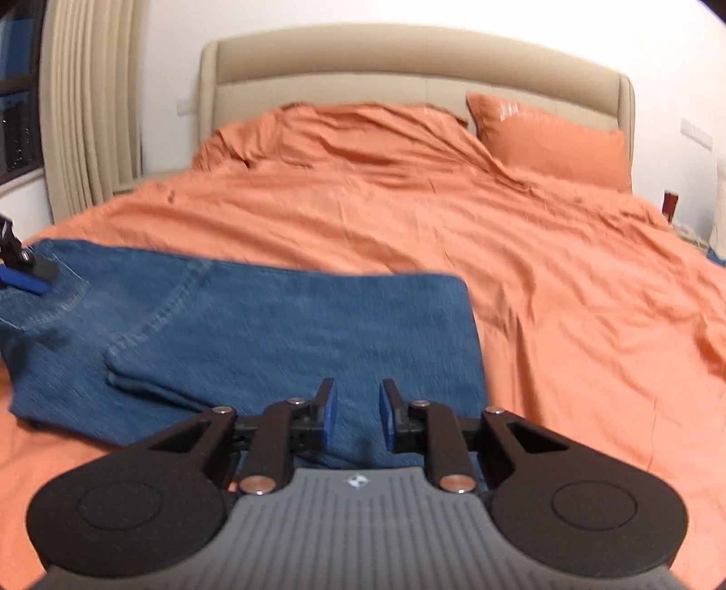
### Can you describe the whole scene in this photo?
A dark blue denim garment lies partly folded on a bed with wrinkled orange bedding, with a matching pillow and a beige headboard behind it. A black and grey gripper is in the foreground, and part of another gripper shows at the left edge. There is a light curtain beside a dark window on the left, and the walls are white.

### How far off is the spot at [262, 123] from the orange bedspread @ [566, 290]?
Approximately 104.5 cm.

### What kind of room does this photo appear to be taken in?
It appears to be taken in a bedroom.

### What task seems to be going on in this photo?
Folding a piece of clothing

